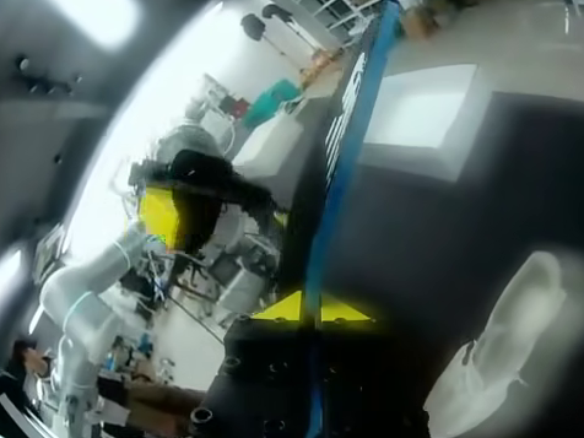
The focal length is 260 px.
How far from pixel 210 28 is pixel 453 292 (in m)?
4.79

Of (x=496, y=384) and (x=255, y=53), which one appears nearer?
(x=496, y=384)

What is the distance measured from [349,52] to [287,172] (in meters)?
4.23

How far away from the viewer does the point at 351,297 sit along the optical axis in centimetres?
52.7

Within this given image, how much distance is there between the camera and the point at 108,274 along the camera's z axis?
48.7 cm

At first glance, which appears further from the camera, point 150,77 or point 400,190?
point 150,77

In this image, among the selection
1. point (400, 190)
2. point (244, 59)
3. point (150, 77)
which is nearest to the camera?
point (400, 190)

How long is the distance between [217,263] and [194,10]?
4144 millimetres

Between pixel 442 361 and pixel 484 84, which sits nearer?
pixel 442 361

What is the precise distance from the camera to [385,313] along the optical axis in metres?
0.44

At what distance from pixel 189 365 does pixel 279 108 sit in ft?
9.79

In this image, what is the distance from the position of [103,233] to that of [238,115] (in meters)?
3.79

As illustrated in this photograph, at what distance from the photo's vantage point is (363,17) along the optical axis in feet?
9.83

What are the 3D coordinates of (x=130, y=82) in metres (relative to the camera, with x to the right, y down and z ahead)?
(-2.694, -2.113, 3.187)

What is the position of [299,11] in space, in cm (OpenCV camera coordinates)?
(5.7, -389.1, 375.0)

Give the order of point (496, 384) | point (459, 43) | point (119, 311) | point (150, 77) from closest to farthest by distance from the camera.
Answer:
point (496, 384) < point (459, 43) < point (150, 77) < point (119, 311)

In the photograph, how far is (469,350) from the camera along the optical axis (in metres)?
0.26

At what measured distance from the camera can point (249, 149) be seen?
4.404 ft

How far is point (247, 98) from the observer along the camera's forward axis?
13.273ft

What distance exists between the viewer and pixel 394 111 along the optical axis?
57.4cm

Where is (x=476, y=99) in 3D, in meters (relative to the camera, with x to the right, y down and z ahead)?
(0.405, -0.258, 0.420)

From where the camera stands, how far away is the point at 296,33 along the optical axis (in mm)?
3911

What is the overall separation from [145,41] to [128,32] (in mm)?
373
